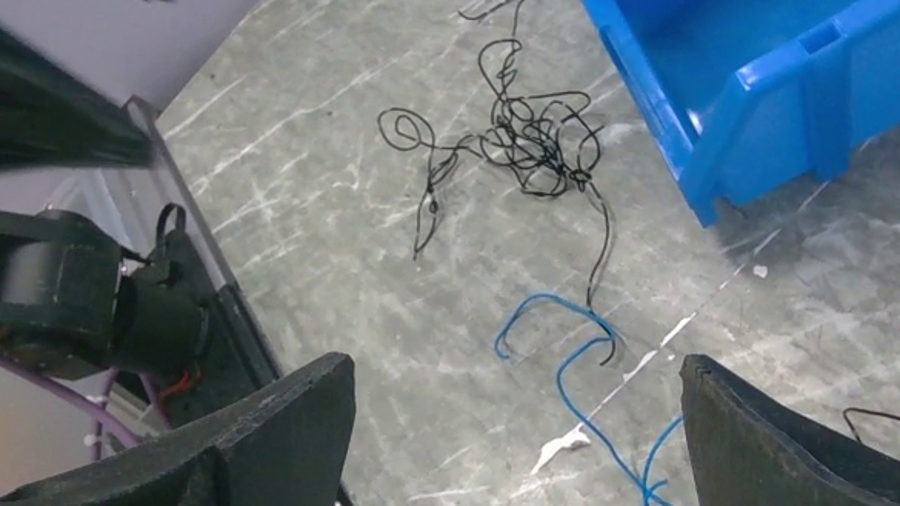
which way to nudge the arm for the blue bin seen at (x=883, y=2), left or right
right
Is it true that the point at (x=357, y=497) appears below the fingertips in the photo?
yes
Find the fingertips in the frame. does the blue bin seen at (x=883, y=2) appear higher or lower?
higher
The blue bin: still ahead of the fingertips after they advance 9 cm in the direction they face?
yes
